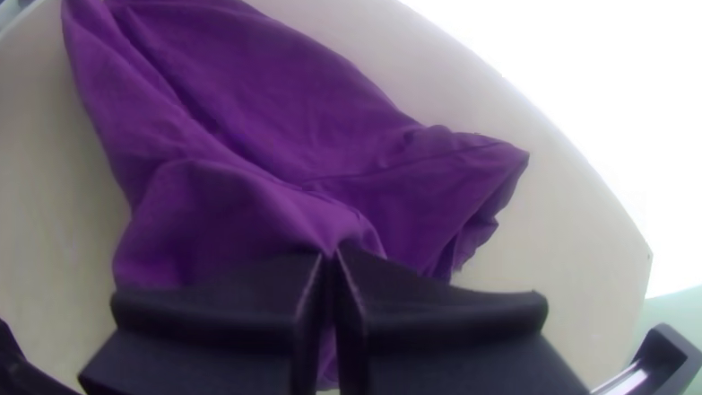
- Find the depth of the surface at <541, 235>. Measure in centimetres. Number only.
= 29.1
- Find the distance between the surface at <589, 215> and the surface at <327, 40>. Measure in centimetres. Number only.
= 40.1
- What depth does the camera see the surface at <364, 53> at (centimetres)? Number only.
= 33.1
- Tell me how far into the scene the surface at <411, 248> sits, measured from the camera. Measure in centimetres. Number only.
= 20.7
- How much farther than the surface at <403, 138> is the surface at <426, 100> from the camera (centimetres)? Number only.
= 8.2
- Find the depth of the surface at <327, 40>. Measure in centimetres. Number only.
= 32.8
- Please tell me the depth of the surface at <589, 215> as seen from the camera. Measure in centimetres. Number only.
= 31.3
